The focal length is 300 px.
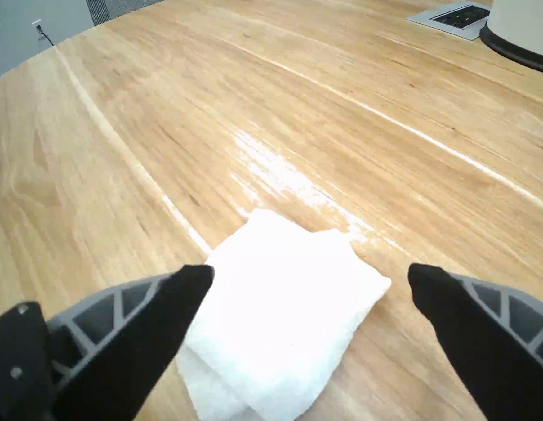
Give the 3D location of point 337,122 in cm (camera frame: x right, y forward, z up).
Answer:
(6.0, 26.8, 8.1)

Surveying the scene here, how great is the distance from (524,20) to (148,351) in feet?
1.657

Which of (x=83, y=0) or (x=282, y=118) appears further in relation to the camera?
(x=83, y=0)

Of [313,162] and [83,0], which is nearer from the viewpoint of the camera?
[313,162]

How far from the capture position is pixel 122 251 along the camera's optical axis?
20.4 centimetres

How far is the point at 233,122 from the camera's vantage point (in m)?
0.282

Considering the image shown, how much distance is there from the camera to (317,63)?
34.8 centimetres

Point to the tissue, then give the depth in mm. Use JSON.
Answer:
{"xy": [283, 323], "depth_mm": 153}

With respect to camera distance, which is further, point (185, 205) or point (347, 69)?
point (347, 69)

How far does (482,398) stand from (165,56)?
1.538 feet

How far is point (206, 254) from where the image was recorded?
0.641 feet

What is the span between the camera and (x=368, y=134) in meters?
0.253

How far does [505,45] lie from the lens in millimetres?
332

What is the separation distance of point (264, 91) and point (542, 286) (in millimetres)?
295

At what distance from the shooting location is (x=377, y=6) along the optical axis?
489 millimetres

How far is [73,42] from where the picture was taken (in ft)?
1.671

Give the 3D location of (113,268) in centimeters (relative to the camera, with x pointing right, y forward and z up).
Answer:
(-10.1, 19.6, -3.7)

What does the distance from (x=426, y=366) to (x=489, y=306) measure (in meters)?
0.084

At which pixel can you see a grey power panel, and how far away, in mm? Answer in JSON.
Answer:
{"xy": [450, 16], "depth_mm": 440}
